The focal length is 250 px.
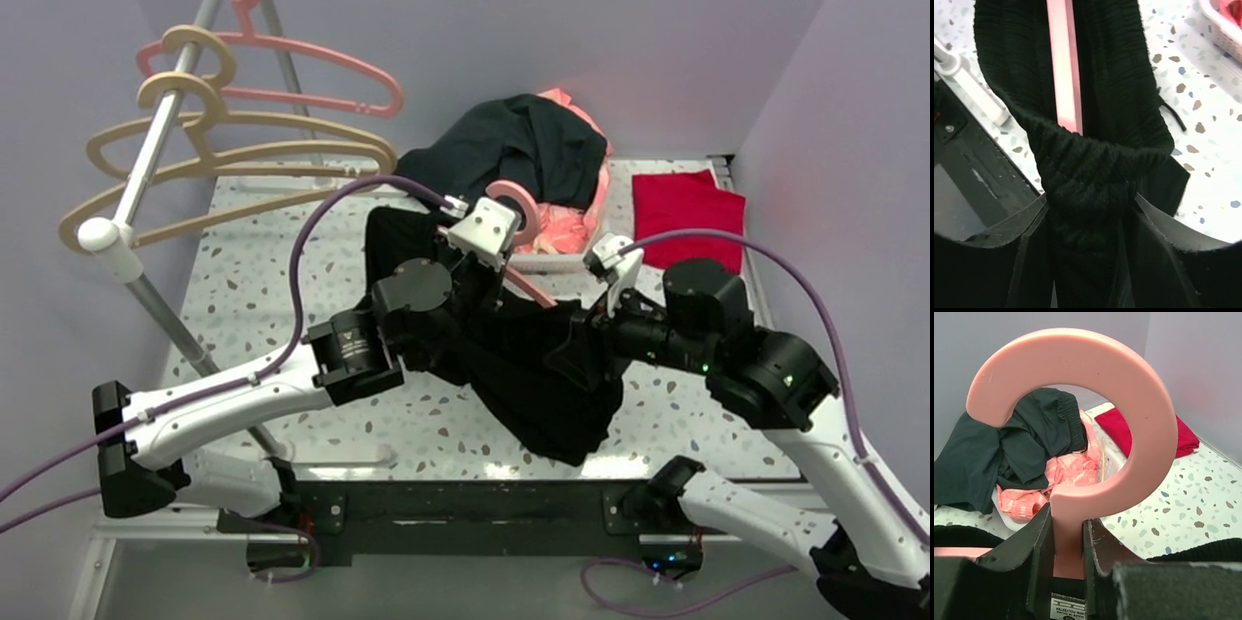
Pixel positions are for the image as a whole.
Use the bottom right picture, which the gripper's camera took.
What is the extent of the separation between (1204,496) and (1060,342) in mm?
599

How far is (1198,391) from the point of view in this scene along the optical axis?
0.71 meters

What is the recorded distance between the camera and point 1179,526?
21.33 inches

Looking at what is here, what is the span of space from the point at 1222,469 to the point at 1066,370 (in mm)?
663

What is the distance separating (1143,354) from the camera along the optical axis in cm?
83.4

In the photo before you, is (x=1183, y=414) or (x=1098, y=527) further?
(x=1183, y=414)

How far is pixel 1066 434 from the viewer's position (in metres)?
0.59

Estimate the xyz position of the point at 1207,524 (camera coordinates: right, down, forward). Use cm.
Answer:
(26.0, 12.6, 54.3)

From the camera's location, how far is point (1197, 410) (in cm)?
74.2

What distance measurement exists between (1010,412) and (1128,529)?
1.603ft

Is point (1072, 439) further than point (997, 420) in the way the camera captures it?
Yes

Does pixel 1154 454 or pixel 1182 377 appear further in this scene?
pixel 1182 377

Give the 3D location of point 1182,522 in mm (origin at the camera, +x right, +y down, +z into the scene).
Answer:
(205, 124, 547)

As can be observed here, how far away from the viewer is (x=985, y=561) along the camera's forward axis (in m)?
0.07

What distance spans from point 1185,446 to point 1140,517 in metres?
0.25

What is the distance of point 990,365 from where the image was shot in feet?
0.27

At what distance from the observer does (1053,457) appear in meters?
0.57
